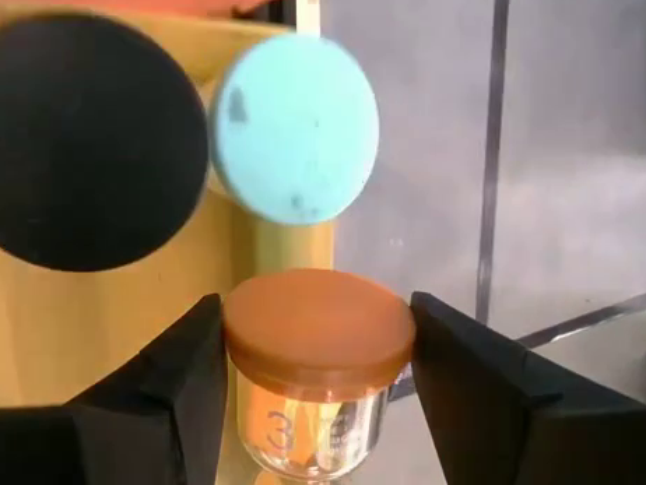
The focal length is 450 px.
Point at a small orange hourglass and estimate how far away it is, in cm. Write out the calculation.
Location: (319, 324)
Endpoints: (236, 382), (403, 365)
Apparent span = √((403 − 236)² + (382 − 365)²) = 168 px
Actual span ≈ 3.3 cm
Depth = focal length × actual span ÷ apparent span = 450 × 3.3 ÷ 168 = 8.8 cm
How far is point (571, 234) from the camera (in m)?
1.921
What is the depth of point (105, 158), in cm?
8.0
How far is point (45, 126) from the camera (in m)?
0.075
